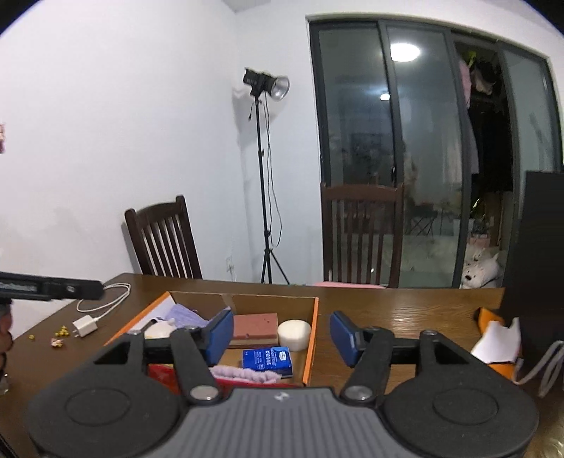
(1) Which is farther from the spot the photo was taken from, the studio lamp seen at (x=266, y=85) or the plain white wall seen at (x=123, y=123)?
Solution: studio lamp
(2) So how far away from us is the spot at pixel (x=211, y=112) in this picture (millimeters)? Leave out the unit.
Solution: 1440
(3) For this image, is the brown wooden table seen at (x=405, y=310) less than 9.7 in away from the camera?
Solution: no
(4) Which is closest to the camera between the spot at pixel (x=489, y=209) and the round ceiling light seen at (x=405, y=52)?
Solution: round ceiling light seen at (x=405, y=52)
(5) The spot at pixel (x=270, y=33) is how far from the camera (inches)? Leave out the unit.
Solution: 59.3
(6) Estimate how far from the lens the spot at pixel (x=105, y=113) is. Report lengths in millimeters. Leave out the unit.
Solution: 701
